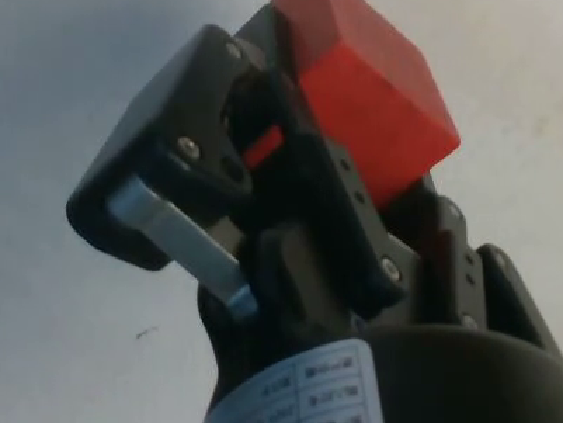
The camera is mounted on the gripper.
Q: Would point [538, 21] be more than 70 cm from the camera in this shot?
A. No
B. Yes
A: A
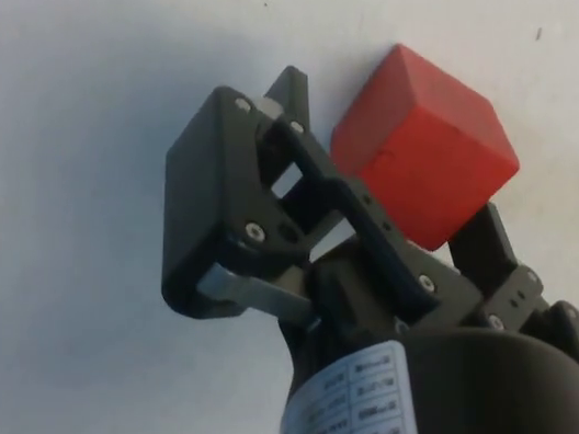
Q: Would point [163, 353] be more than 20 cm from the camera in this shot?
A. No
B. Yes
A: B
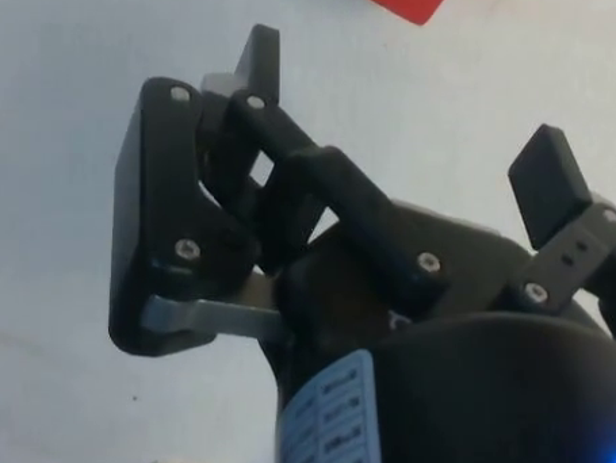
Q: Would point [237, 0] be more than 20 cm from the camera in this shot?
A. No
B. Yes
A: B
